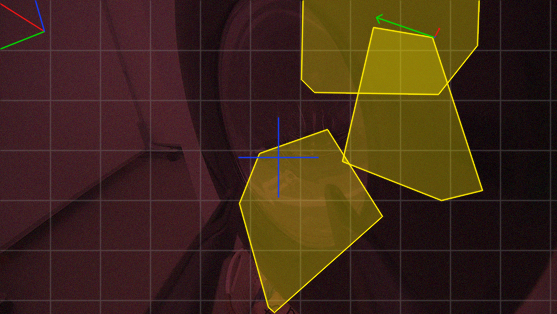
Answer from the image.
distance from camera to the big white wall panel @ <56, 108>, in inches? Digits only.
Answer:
30.6
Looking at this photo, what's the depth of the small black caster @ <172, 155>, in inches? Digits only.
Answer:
49.4
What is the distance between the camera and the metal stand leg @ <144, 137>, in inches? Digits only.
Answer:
47.5
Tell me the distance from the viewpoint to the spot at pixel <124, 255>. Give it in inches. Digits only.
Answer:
27.9
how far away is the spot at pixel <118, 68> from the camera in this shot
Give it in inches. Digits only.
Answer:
39.3
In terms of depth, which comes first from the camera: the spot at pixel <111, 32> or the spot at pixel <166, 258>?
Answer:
spot at pixel <166, 258>
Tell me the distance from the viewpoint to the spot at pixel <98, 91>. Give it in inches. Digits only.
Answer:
36.4
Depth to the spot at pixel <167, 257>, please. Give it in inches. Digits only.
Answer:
27.5
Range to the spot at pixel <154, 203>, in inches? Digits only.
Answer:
37.1
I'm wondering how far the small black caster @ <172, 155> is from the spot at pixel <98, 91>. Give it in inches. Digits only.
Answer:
18.2
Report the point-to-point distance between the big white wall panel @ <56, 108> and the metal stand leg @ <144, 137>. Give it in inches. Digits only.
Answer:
17.4
